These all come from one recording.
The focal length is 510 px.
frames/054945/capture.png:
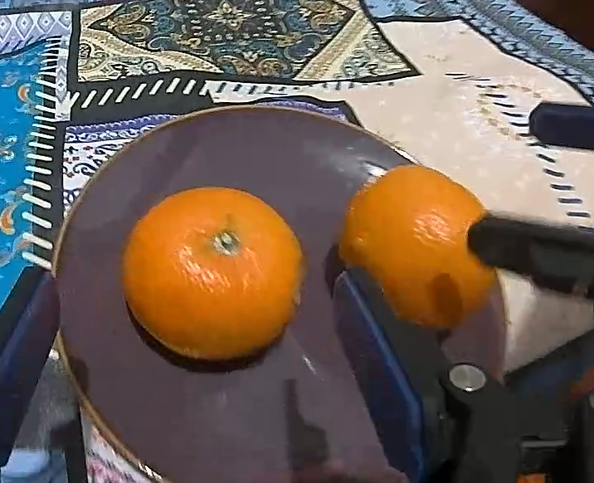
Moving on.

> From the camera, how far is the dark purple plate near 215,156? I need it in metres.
0.235 meters
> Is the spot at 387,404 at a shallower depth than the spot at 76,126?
yes
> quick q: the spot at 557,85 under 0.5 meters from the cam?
yes
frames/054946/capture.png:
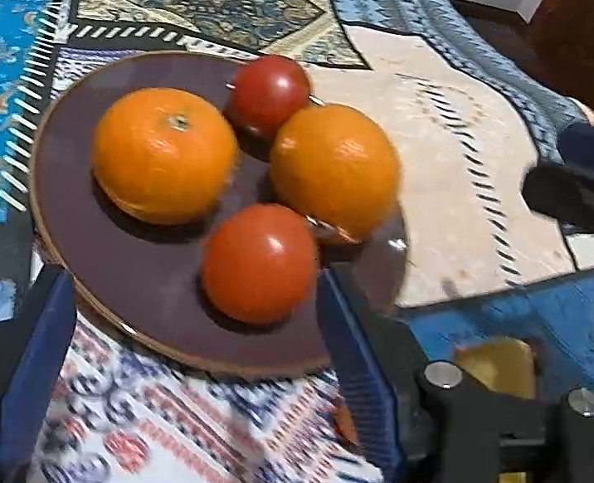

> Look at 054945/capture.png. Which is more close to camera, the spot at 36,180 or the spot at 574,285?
the spot at 574,285
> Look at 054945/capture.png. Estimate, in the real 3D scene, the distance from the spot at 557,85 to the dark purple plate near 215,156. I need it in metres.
0.247 meters
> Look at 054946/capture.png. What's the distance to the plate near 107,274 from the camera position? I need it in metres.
0.195 meters
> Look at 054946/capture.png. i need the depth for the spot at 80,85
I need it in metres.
0.235 meters
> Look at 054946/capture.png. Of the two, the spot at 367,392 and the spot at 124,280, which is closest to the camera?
the spot at 367,392
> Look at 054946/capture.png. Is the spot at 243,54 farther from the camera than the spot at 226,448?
yes
